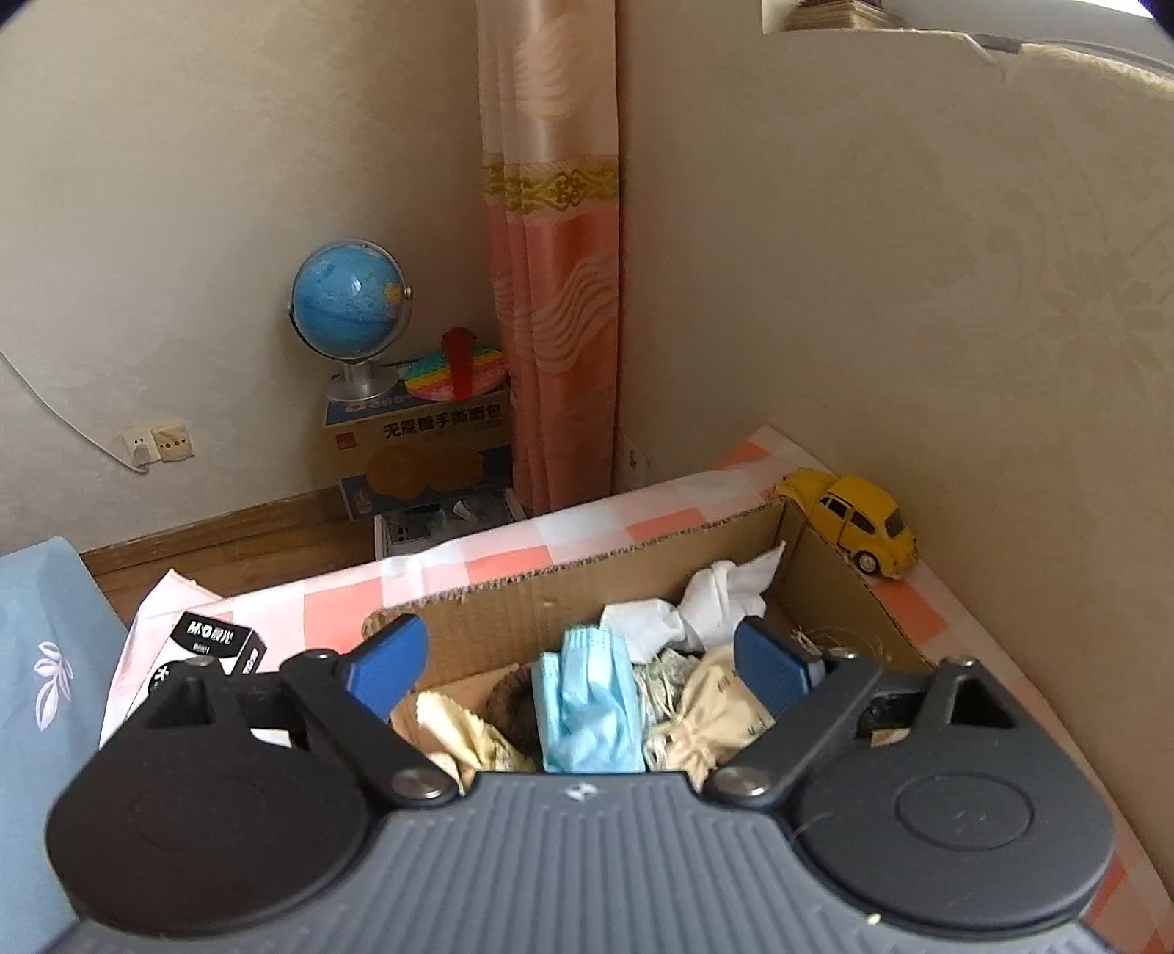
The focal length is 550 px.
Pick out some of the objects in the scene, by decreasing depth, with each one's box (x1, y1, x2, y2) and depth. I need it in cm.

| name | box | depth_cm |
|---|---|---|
| rainbow colored toy | [404, 329, 508, 401] | 95.7 |
| white power plug | [122, 428, 161, 467] | 91.9 |
| brown cardboard box | [324, 381, 512, 519] | 91.7 |
| blue globe | [290, 241, 411, 362] | 77.9 |
| pink curtain | [478, 0, 619, 513] | 50.0 |
| yellow toy car | [775, 468, 918, 578] | 33.4 |
| white cloth | [600, 544, 784, 664] | 26.9 |
| open cardboard box | [363, 501, 930, 716] | 25.3 |
| beige cloth | [647, 645, 773, 789] | 22.7 |
| beige cloth | [416, 692, 535, 792] | 21.2 |
| light blue cloth | [533, 627, 646, 773] | 20.3 |

